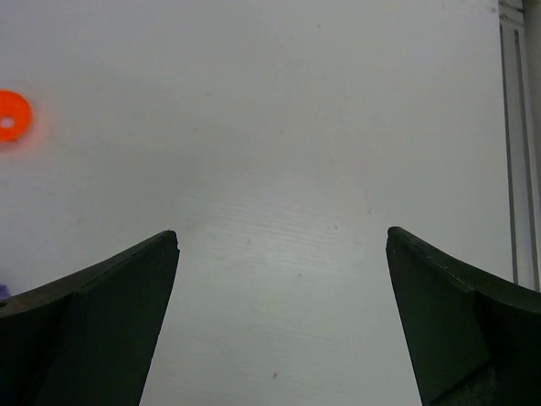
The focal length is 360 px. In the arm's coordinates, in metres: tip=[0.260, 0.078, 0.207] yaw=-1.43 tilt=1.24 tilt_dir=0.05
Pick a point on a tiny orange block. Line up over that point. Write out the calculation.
Tiny orange block: at (15, 108)
Where the gripper would land: (239, 283)
Error right in the picture ~ -0.194 m
Error up in the picture ~ 0.136 m
Picture right, in the arm's axes = (cos(yaw), sin(yaw)) = (cos(-1.43), sin(-1.43)) = (0.140, -0.990)
Picture up, in the arm's axes = (-sin(yaw), cos(yaw)) = (0.990, 0.140)
Move = error right * picture right + error up * picture up = -0.194 * (0.140, -0.990) + 0.136 * (0.990, 0.140) = (0.107, 0.211) m
Goal = tip + move = (0.260, 0.078) + (0.107, 0.211) = (0.367, 0.289) m
Length of the move = sqrt(0.107**2 + 0.211**2) = 0.237 m
Lined up before the move (within 0.02 m)? 0.237 >= 0.02, so no
